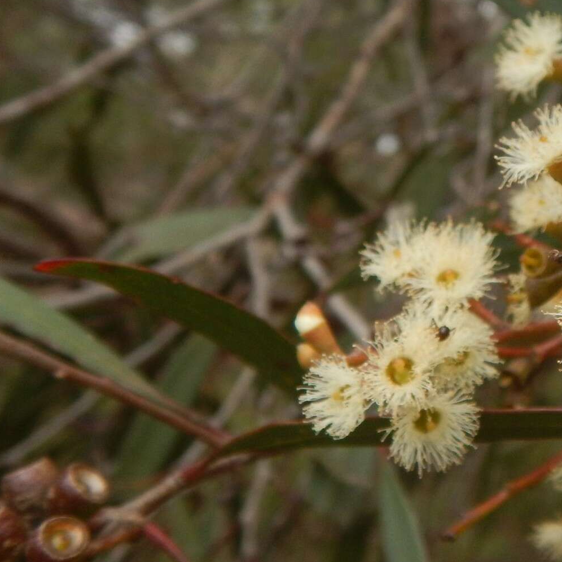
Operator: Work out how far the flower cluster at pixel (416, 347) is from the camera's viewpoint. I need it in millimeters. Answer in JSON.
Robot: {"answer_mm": 110}
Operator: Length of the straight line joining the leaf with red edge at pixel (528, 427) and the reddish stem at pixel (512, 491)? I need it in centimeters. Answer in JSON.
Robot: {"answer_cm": 1.4}
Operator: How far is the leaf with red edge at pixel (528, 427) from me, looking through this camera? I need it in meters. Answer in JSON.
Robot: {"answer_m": 0.110}
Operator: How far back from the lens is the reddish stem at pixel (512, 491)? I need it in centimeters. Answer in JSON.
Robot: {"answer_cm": 12.1}
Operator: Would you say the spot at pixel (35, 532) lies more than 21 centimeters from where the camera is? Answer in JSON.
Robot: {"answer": false}
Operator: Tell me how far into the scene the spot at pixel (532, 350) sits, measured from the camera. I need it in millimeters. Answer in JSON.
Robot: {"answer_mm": 119}
